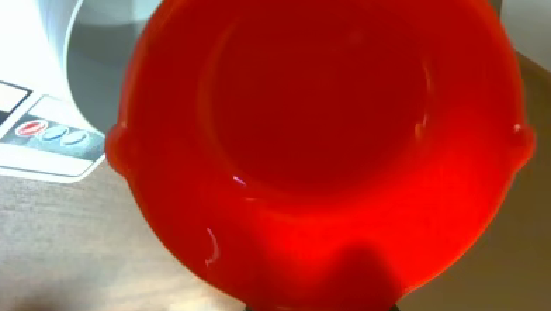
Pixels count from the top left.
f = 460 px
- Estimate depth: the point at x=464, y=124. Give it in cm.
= 7.6
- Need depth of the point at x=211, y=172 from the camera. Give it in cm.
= 8.4
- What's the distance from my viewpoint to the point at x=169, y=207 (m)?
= 0.078
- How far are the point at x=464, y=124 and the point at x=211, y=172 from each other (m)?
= 0.046
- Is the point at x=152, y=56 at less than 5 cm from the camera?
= No
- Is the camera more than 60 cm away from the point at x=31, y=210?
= No
